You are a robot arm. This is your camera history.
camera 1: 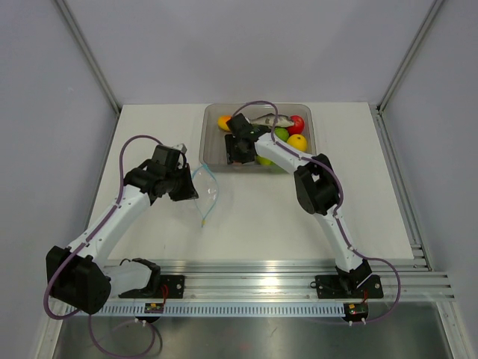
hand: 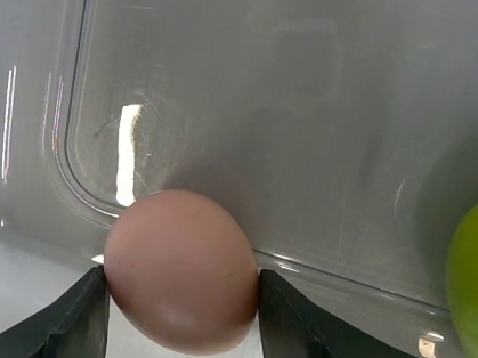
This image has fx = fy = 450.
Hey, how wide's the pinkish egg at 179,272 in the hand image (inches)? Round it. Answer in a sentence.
Width-wise, the pinkish egg at 179,272 in the hand image comes in at 2 in.

